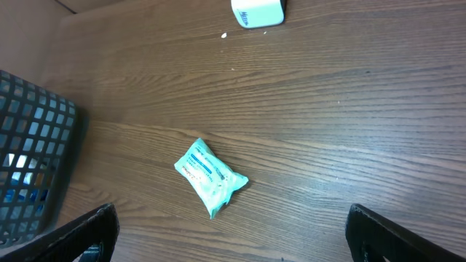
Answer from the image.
The side-to-side move that centers the gripper on the wipes pack is 2.8 centimetres to the left.
Ignoring sideways offset, the wipes pack is ahead of the fingertips along the approach axis by 23.7 centimetres.
